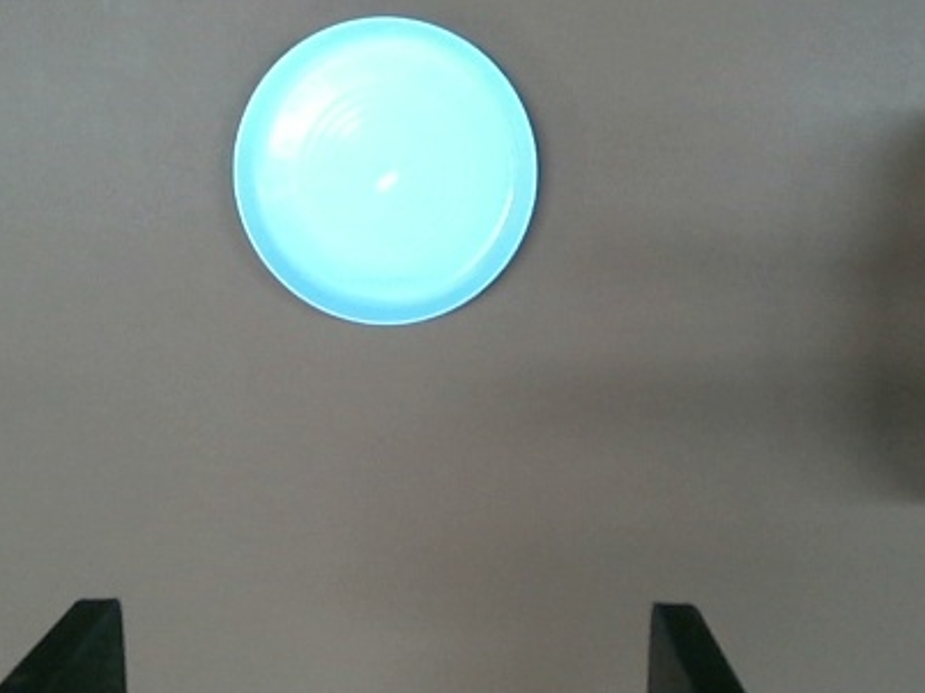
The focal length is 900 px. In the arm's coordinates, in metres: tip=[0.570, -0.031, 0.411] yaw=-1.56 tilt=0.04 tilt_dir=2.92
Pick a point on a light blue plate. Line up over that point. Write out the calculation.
Light blue plate: pixel (385, 166)
Where the gripper would land: (433, 330)
Gap right in the picture ~ -0.027 m
Gap up in the picture ~ 0.103 m
Picture right, in the arm's axes = (cos(yaw), sin(yaw)) = (cos(-1.56), sin(-1.56)) = (0.011, -1.000)
Picture up, in the arm's axes = (-sin(yaw), cos(yaw)) = (1.000, 0.011)
Move = gap right * picture right + gap up * picture up = -0.027 * (0.011, -1.000) + 0.103 * (1.000, 0.011) = (0.103, 0.028) m
New position = tip + move = (0.570, -0.031) + (0.103, 0.028) = (0.673, -0.003) m
Length of the move = sqrt(0.103**2 + 0.028**2) = 0.107 m
Already lined up (within 0.02 m)? 0.107 >= 0.02, so no
